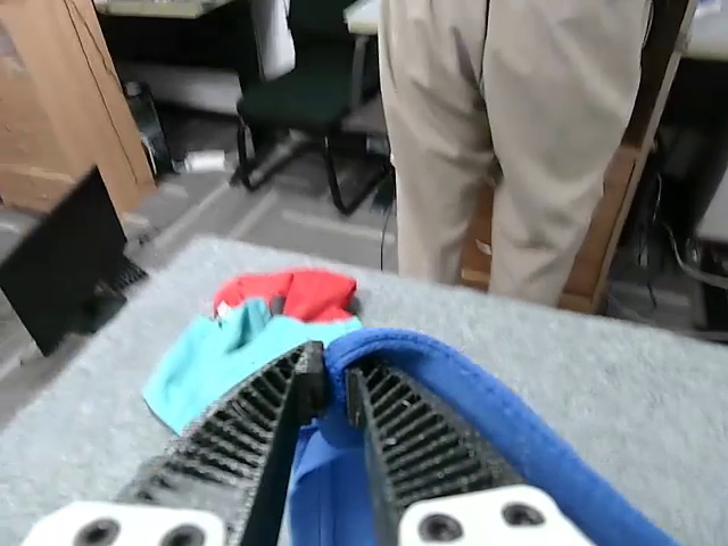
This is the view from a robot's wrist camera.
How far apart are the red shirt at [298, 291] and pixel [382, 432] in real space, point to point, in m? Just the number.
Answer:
0.482
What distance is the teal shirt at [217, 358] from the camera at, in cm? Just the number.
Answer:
53.6
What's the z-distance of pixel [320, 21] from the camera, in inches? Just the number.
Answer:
74.2
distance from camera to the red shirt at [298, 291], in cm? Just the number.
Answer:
57.5
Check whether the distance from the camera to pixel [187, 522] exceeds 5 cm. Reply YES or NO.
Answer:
YES
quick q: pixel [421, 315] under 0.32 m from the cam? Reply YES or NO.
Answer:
NO
